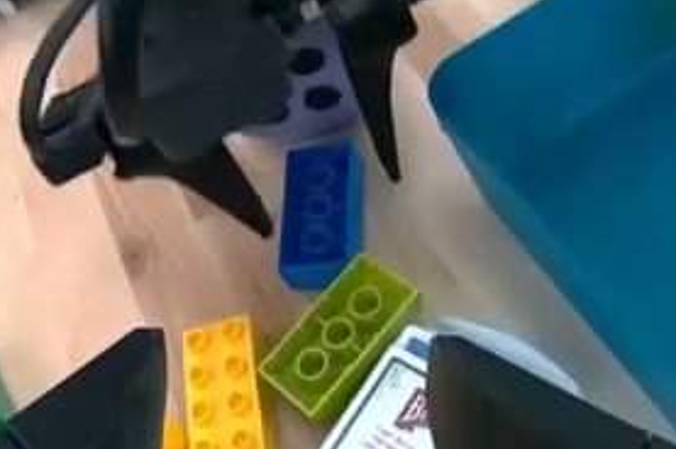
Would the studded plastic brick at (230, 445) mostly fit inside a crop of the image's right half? No.
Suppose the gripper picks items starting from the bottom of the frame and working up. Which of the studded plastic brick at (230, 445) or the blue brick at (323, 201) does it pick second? The blue brick.
